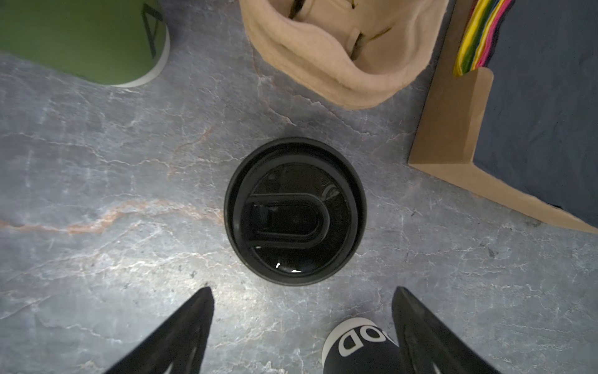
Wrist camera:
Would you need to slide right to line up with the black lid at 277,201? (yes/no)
No
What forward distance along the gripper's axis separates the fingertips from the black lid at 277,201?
Roughly 3.7cm ahead of the tips.
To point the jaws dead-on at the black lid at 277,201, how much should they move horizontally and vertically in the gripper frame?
The gripper should go 1.2cm left and 2.6cm up.
